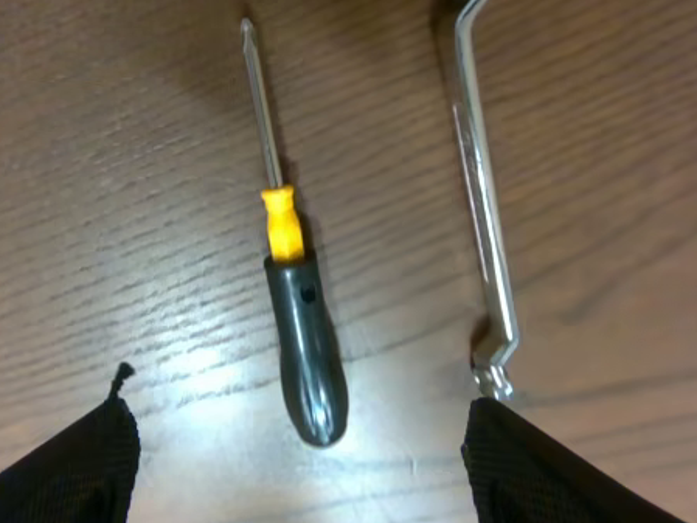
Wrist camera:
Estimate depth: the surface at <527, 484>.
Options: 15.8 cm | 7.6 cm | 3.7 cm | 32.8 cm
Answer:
7.6 cm
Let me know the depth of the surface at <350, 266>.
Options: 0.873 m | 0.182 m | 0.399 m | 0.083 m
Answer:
0.182 m
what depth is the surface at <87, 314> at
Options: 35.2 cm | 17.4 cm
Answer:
17.4 cm
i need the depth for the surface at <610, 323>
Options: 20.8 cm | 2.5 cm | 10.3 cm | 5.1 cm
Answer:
20.8 cm
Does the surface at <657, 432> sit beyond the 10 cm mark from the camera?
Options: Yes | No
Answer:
Yes
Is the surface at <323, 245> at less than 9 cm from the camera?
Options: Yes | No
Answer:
No
